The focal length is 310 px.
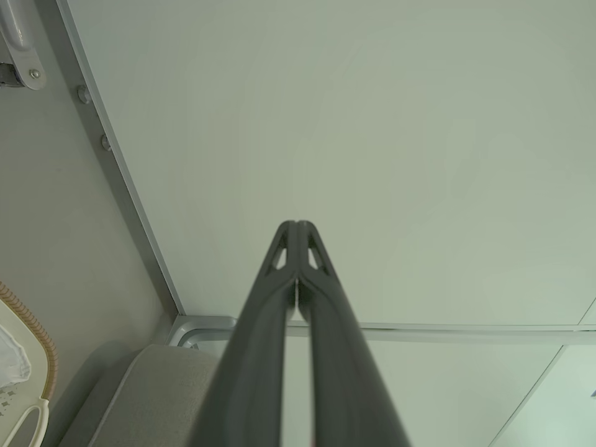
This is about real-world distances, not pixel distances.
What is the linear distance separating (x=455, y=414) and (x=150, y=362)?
1098 mm

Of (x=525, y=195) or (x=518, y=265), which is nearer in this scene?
(x=525, y=195)

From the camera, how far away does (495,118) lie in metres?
0.517

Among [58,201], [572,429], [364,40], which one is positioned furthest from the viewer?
[572,429]

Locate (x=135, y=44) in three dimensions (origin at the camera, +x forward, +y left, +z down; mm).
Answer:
(495, 282, -311)

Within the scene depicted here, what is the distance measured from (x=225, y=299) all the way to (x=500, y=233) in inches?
27.95

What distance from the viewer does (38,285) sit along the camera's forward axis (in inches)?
20.33

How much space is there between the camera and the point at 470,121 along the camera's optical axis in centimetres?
52.6

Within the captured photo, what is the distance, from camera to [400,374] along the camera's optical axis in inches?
39.40

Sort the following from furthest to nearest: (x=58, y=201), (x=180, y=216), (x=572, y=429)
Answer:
(x=572, y=429) > (x=180, y=216) > (x=58, y=201)

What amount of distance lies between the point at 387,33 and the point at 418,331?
2.555ft

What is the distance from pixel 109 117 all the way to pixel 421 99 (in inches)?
23.25

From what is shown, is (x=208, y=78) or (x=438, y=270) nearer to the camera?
(x=208, y=78)

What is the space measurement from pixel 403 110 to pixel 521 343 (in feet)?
2.502

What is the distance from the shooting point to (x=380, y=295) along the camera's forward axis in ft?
2.695

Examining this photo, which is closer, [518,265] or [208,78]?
[208,78]

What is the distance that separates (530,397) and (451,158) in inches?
37.74

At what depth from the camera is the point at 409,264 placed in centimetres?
74.8

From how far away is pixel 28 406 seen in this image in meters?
0.362

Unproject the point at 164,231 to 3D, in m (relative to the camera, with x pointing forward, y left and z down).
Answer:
(0.743, 0.330, 0.020)

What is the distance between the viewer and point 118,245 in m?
0.734

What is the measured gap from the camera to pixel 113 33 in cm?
48.6

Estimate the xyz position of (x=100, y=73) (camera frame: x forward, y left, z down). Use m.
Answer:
(0.527, 0.365, -0.278)
